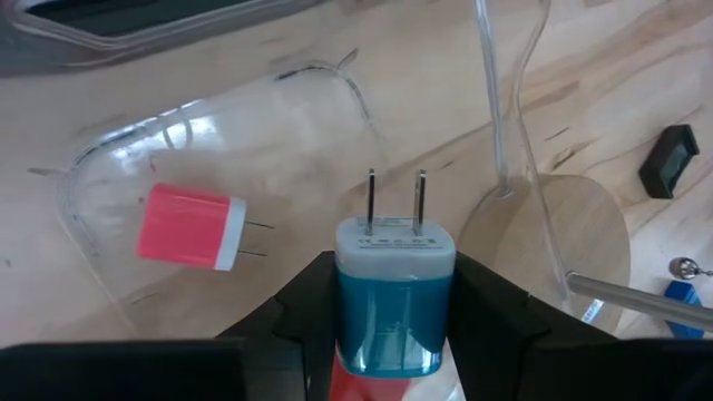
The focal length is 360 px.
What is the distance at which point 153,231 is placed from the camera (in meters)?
0.129

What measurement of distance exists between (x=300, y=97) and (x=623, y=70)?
0.932ft

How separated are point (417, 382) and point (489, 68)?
0.680 ft

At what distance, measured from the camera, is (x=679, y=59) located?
33.6 centimetres

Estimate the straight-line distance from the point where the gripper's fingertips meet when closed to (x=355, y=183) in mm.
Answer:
95

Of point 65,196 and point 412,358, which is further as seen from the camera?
point 65,196

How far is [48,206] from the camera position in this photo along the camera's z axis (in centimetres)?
14.1

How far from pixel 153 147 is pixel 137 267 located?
2.08 inches

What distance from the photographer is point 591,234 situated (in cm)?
24.0

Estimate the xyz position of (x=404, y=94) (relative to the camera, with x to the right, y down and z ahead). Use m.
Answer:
(0.027, -0.064, 0.208)

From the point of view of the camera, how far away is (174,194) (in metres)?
0.131

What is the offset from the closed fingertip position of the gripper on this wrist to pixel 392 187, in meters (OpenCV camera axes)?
(0.009, -0.029, 0.099)

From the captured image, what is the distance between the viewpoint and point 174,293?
0.163 m

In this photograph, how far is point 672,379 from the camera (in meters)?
0.036

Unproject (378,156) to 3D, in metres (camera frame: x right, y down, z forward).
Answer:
(0.011, -0.027, 0.204)

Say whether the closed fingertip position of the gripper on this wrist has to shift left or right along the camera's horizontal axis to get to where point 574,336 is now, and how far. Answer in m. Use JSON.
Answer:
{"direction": "right", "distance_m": 0.025}

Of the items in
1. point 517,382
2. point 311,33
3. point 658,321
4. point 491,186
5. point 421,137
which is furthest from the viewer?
point 658,321

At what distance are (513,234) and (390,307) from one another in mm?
151

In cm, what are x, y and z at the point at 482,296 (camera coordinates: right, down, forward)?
(2.6, 1.9, 7.5)

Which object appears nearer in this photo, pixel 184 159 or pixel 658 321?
pixel 184 159

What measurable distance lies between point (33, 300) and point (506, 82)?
277 mm

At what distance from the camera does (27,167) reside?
5.42 inches

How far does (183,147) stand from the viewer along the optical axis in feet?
0.526

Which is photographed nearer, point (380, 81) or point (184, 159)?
point (184, 159)

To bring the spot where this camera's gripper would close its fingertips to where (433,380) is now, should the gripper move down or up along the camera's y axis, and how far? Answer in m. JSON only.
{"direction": "down", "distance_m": 0.094}

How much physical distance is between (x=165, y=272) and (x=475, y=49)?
217 mm

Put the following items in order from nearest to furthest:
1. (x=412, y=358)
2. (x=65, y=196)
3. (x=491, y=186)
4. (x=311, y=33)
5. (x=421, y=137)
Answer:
(x=412, y=358) → (x=65, y=196) → (x=311, y=33) → (x=421, y=137) → (x=491, y=186)
